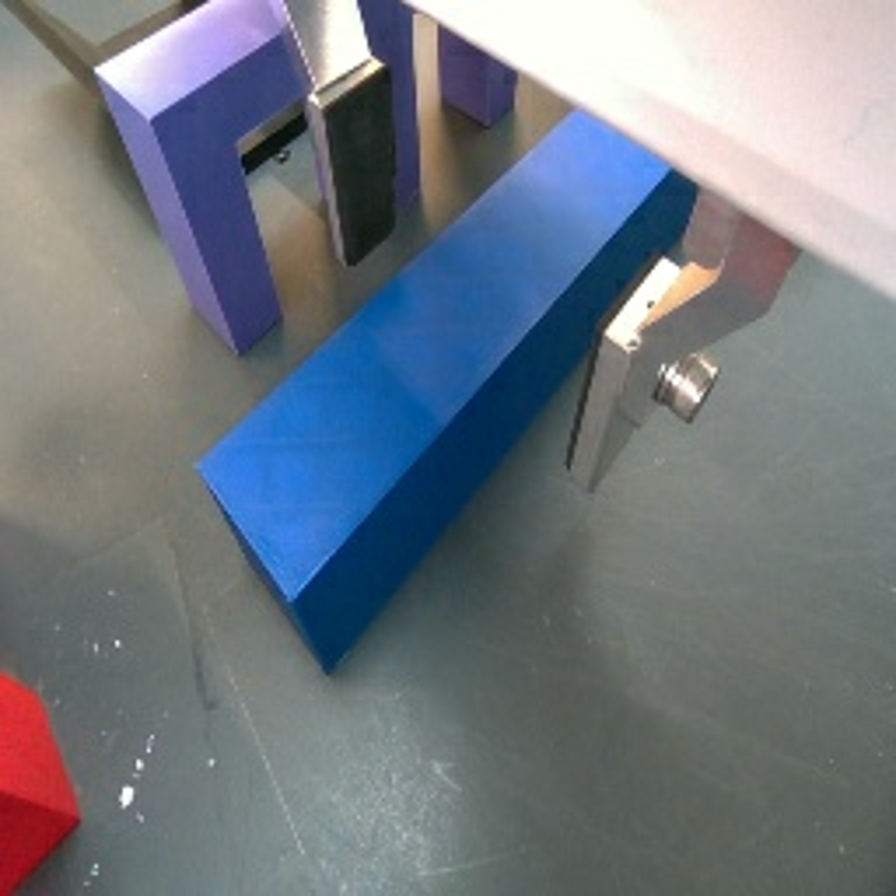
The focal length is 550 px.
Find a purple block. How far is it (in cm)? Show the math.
Position in the image: (477, 85)
Opposite edges: (438, 62), (511, 104)
Span in pixels = √((511 − 438)² + (104 − 62)²) = 84 px
Actual span ≈ 3.5 cm
Distance from the camera = focal length × actual span ÷ span in pixels = 550 × 3.5 ÷ 84 = 22.9 cm
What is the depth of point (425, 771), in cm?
13.0
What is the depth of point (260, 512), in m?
0.120
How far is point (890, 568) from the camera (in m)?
0.148
